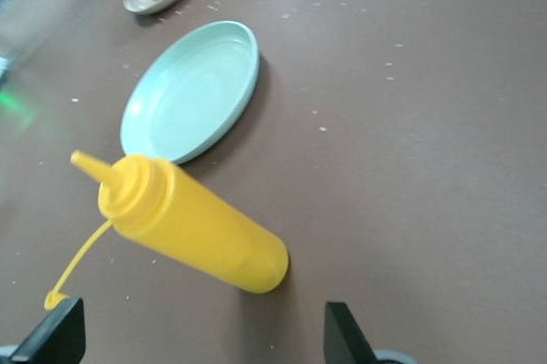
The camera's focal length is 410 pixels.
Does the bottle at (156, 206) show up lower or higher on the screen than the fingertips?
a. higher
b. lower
a.

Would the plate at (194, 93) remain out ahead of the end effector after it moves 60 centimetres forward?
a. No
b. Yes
a.

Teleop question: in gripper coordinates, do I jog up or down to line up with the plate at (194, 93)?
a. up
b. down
a.

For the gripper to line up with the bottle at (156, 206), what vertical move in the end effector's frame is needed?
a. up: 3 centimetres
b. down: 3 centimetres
a.

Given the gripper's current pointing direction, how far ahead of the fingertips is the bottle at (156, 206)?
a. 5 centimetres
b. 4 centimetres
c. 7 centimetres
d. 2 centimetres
a.

